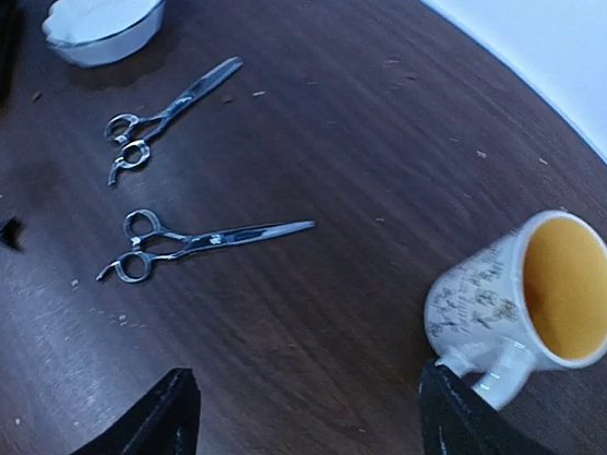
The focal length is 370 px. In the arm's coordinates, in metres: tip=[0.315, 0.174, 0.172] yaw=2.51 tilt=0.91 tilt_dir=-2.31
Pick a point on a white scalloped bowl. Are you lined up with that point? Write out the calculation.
White scalloped bowl: pixel (107, 15)
Spot straight below the gripper: (279, 379)
Gap right in the image ≈ -0.209 m
Gap up in the image ≈ 0.355 m
Image right, in the arm's axes = (cos(yaw), sin(yaw)) = (cos(2.51), sin(2.51)) = (-0.807, 0.590)
Image up, in the arm's axes = (-sin(yaw), cos(yaw)) = (-0.590, -0.807)
Move = gap right × image right + gap up × image up = -0.209 × (-0.807, 0.590) + 0.355 × (-0.590, -0.807) = (-0.041, -0.410) m
Goal = tip + move = (0.315, 0.174) + (-0.041, -0.410) = (0.274, -0.236) m
Distance to move = √((-0.041)² + (-0.410)²) = 0.412 m
Lined up (within 0.02 m)? 0.412 ≥ 0.02, so no
